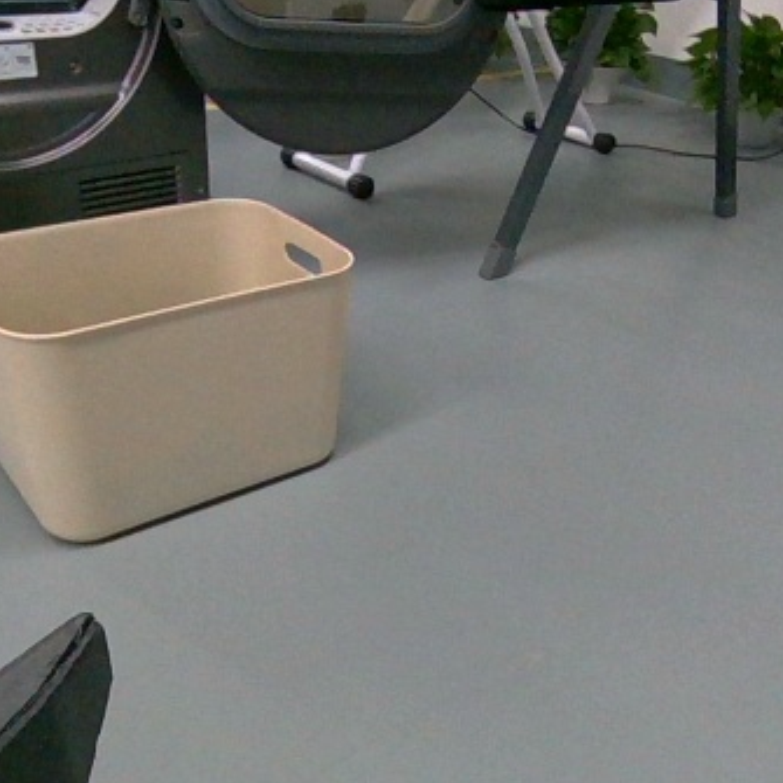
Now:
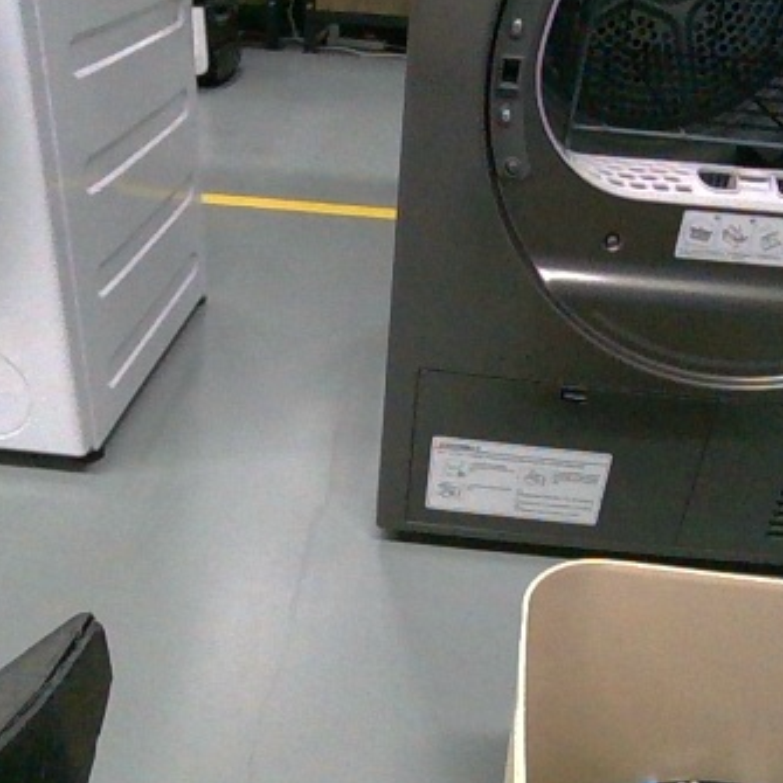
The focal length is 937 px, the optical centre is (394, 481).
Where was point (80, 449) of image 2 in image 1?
hidden
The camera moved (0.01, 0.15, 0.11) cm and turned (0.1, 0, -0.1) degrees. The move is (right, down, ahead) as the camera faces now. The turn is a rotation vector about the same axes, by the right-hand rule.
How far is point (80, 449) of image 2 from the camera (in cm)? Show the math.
In image 1: hidden, so can't triangulate
Estimated depth ≈ 104.8 cm
